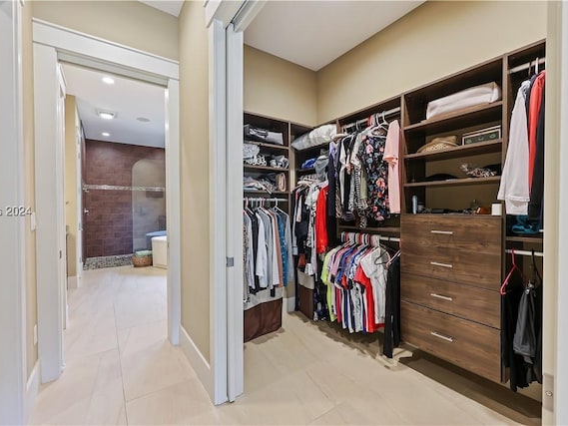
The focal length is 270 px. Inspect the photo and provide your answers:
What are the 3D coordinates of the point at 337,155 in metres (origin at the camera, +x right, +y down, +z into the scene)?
(0.46, -0.50, 2.34)

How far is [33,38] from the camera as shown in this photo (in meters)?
1.59

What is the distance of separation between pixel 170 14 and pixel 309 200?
6.22ft

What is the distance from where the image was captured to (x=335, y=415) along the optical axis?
1494 mm

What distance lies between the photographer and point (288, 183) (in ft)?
9.18

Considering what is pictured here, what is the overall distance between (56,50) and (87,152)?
13.8ft

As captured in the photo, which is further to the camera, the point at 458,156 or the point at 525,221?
the point at 458,156

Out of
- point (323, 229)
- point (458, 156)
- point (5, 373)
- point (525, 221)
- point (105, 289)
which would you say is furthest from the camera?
point (105, 289)

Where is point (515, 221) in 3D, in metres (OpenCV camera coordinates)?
(1.33, 0.05, 1.61)

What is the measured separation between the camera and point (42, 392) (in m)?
1.57

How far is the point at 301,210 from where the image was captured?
2634 millimetres

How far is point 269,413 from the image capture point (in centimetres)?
149

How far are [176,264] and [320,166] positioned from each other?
5.13ft

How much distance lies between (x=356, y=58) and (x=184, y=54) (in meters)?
1.59

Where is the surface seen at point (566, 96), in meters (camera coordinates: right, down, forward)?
(0.32, -0.13, 0.32)

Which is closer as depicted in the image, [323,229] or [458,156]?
[458,156]

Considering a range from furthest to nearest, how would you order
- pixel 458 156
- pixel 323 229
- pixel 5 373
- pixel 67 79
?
pixel 67 79, pixel 323 229, pixel 458 156, pixel 5 373

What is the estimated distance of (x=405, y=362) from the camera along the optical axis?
2028 millimetres

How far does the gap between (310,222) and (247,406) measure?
1.49 meters

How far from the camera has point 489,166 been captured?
1.80m

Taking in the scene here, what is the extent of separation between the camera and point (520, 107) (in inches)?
56.9

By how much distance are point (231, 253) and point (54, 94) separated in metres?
1.54

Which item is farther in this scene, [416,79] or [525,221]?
[416,79]
